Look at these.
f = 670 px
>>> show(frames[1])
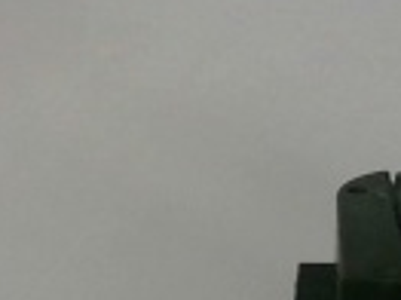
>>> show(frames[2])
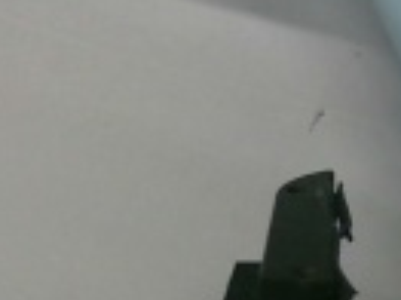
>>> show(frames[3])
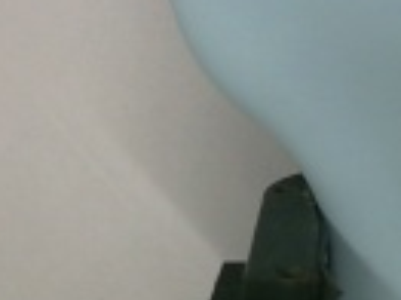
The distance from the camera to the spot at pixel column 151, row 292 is 146 mm.
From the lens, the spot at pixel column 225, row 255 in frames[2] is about 139 mm away.
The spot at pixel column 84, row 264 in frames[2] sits 147 mm from the camera.
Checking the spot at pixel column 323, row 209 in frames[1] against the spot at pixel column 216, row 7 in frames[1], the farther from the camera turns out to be the spot at pixel column 216, row 7 in frames[1].
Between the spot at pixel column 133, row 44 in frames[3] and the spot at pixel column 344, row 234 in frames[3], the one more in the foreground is the spot at pixel column 344, row 234 in frames[3].
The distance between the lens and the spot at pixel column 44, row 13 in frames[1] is 221 mm.
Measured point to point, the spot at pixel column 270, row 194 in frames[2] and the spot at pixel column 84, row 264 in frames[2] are 42 mm apart.
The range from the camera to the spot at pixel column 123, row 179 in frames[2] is 154 mm.
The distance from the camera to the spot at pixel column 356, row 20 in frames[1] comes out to 188 mm.
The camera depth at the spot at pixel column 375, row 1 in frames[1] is 189 mm.
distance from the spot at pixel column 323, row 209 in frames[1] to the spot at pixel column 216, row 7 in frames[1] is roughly 77 mm
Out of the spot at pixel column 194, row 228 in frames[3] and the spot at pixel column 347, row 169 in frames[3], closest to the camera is the spot at pixel column 347, row 169 in frames[3].
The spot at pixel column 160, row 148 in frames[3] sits 153 mm from the camera.
